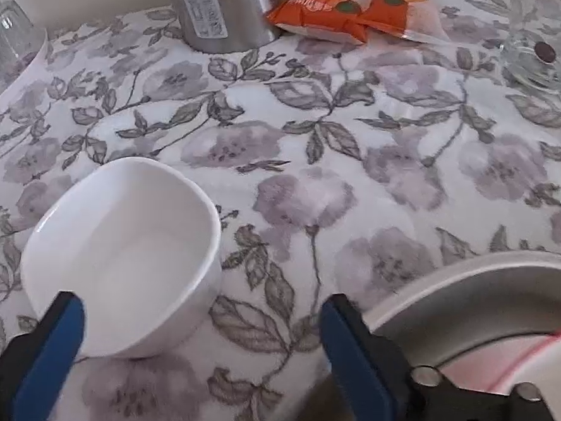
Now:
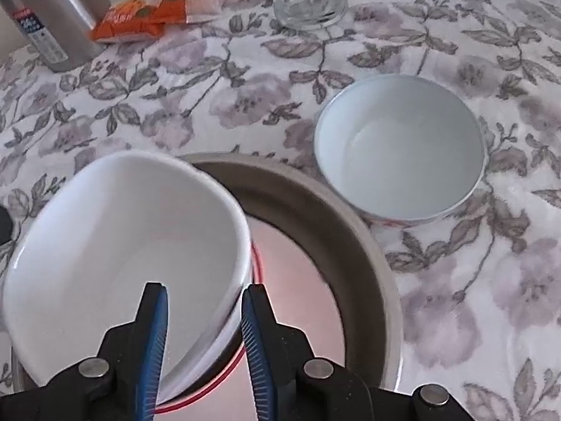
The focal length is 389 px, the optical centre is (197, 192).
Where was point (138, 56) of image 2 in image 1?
[334, 61]
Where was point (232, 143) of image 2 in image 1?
[496, 222]
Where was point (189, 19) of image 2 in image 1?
[407, 34]
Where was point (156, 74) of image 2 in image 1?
[373, 94]
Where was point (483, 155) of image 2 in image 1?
out of view
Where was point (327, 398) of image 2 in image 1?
on the gripper
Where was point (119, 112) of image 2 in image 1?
[327, 133]
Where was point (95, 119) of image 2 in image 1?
[284, 132]
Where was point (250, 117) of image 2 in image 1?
[510, 190]
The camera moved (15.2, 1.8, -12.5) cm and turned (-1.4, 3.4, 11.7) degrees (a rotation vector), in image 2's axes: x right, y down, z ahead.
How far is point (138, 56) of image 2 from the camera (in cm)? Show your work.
Match in image 1: (334, 61)
Lens distortion: too large to triangulate
Depth ≈ 45.6 cm
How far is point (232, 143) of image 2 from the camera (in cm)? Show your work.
Match in image 1: (496, 222)
Lens distortion: too large to triangulate
Depth ≈ 33.3 cm
